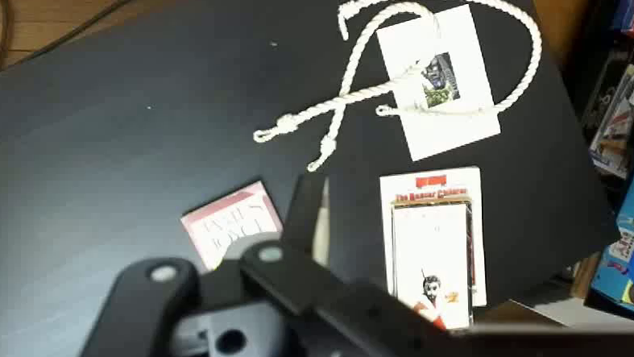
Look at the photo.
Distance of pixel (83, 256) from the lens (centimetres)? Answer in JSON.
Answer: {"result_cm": 75.6}
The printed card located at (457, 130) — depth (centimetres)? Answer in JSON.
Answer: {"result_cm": 77.8}
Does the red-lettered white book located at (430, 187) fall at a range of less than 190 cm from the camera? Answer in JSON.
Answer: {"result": true}
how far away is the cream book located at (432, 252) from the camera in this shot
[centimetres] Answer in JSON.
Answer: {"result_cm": 77.5}
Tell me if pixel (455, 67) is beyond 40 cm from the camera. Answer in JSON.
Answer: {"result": true}
